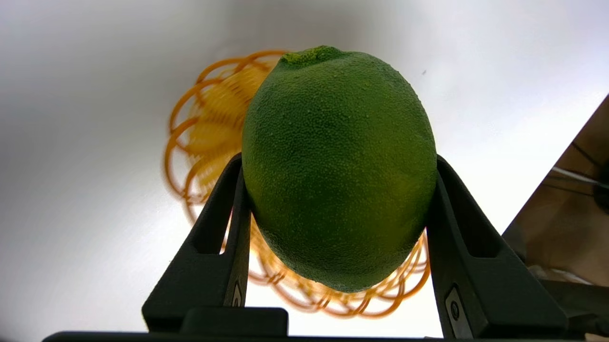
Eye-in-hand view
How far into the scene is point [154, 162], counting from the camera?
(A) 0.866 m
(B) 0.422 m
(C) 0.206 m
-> C
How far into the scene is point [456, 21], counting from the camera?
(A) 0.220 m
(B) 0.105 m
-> A
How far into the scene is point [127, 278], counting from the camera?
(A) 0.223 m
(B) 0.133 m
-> A
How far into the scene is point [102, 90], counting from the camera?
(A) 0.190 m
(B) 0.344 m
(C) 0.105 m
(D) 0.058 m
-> A
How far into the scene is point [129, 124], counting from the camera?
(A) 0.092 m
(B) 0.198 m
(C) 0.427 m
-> B
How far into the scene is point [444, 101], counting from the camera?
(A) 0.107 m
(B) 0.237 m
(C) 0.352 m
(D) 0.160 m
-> B
